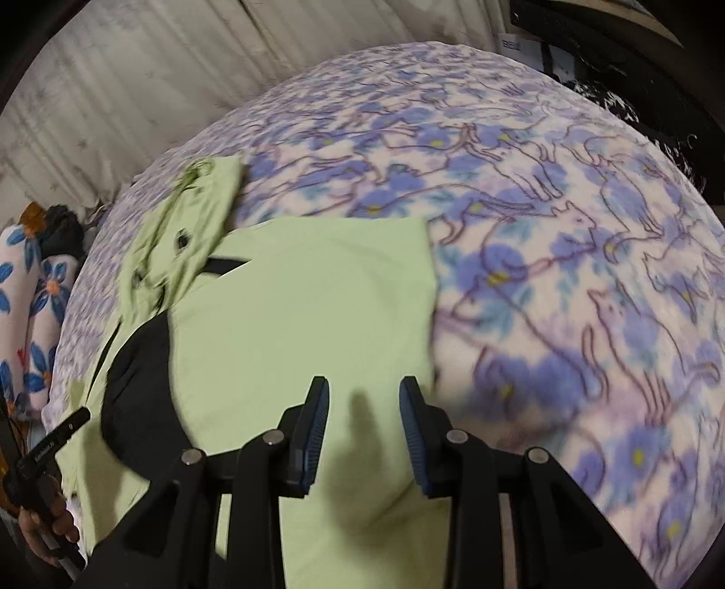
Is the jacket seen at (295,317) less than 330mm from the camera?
yep

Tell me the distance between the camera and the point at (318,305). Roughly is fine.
201mm

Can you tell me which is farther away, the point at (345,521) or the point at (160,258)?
the point at (160,258)

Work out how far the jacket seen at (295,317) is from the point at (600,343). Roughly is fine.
214mm

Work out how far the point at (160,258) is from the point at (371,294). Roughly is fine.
334mm

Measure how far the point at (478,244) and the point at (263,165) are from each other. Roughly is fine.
337mm

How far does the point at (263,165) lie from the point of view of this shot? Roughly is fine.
359mm

